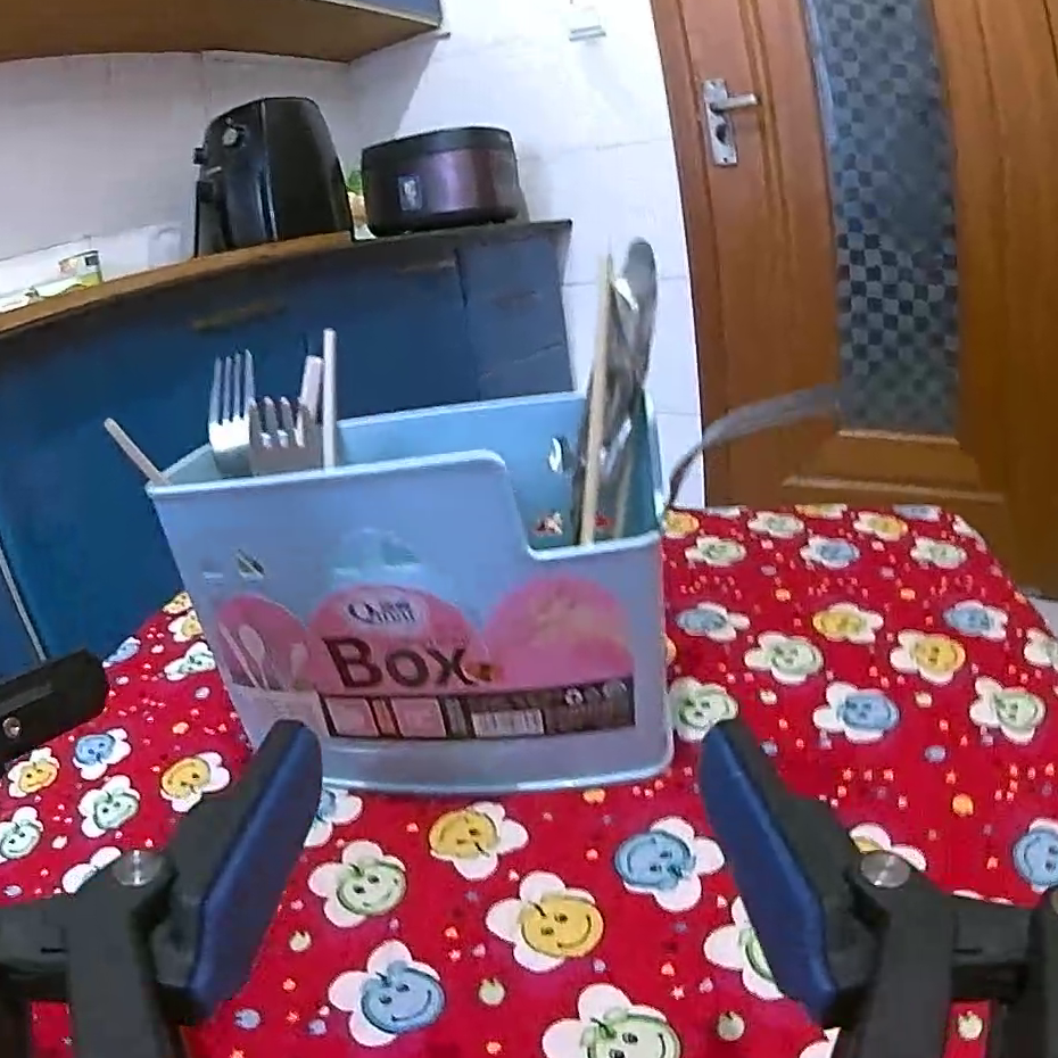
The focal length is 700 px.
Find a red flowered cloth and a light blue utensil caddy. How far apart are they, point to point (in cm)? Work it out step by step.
Red flowered cloth: at (514, 1017), depth: about 17.8 cm
Light blue utensil caddy: at (426, 514), depth: about 22.3 cm
Offset across the image: about 15.6 cm
Depth offset = 22.3 - 17.8 = 4.5 cm
Total distance = sqrt(offset across the image^2 + depth offset^2) = sqrt(15.6^2 + 4.5^2) = 16.2 cm
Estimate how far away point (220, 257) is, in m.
0.707
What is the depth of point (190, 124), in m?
1.128
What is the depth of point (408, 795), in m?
0.279
